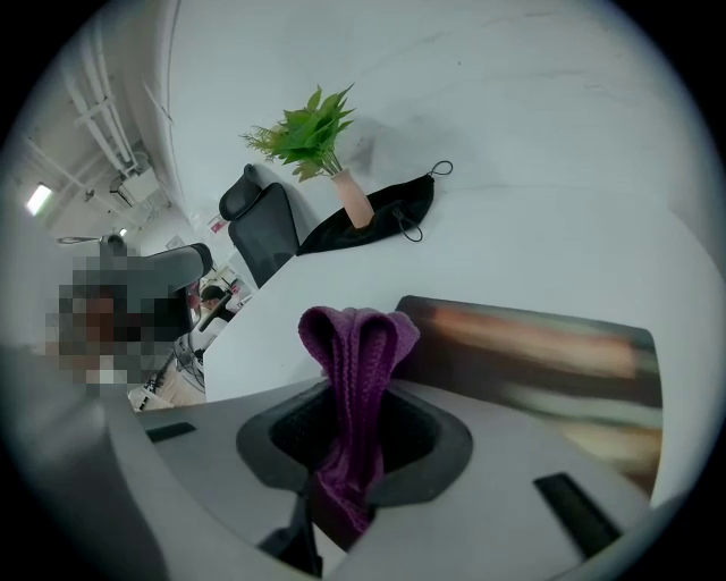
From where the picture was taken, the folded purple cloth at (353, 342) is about 89 mm away.
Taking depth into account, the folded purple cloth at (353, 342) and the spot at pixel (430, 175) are 408 mm apart.
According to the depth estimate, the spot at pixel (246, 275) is 1237 mm from the camera.
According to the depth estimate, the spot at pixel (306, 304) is 262 mm from the camera.
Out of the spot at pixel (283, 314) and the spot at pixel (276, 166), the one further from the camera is the spot at pixel (276, 166).
